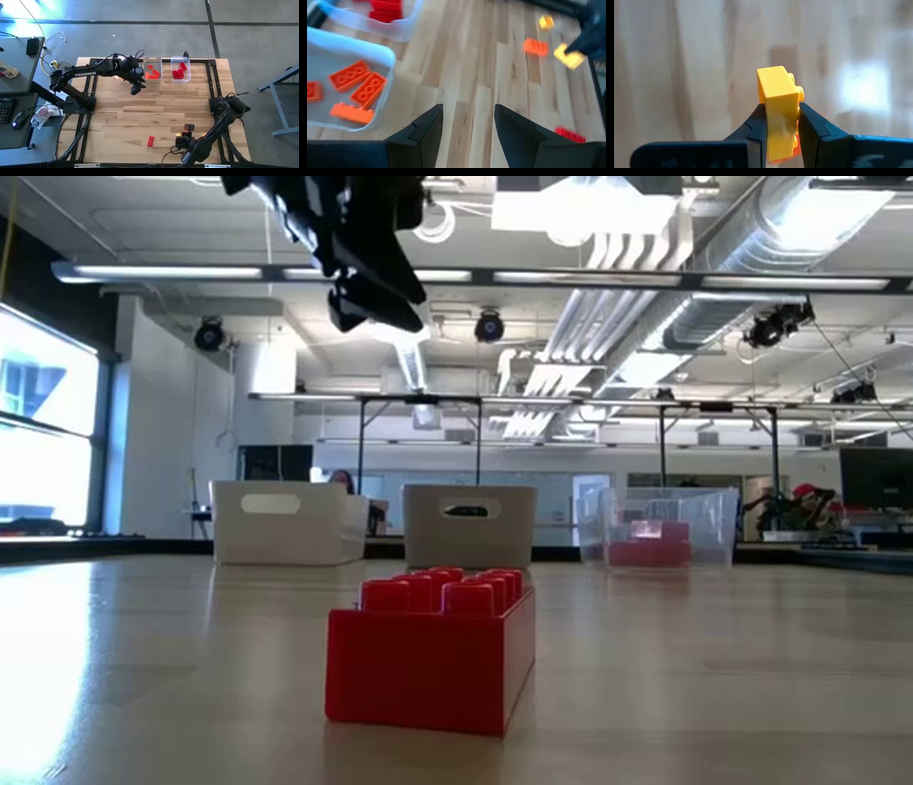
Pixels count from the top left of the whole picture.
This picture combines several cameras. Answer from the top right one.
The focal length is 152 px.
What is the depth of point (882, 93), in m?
0.264
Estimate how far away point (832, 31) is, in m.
0.209
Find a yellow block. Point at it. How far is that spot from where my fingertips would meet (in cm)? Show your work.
Where the fingertips would meet: at (780, 110), depth ≈ 10.9 cm
Yellow block: at (777, 100), depth ≈ 8.9 cm
Forward = object depth - fingertip depth = 8.9 - 10.9 = -2.0 cm
Right of the fingertips ≈ -0.4 cm
Down from the fingertips ≈ -0.9 cm
Distance = sqrt(forward^2 + right^2 + down^2) = sqrt((-2.0)^2 + (-0.4)^2 + (-0.9)^2) = 2.2 cm
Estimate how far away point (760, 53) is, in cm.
17.1
